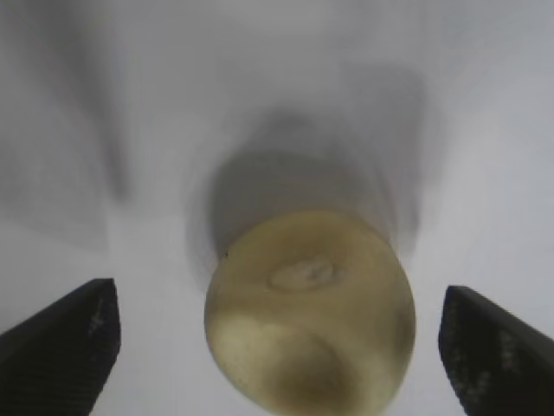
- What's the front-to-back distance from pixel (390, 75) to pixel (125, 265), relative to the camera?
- roughly 31 mm
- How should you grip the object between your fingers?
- Gently, with one finger on each side
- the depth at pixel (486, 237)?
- roughly 144 mm
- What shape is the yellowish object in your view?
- It looks roundish.
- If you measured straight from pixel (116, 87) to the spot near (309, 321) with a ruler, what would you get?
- roughly 83 mm
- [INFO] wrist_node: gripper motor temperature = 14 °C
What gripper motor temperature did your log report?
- The log reported a gripper motor temperature of 14 °C.
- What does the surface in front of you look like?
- Pale grey, smooth and blurry
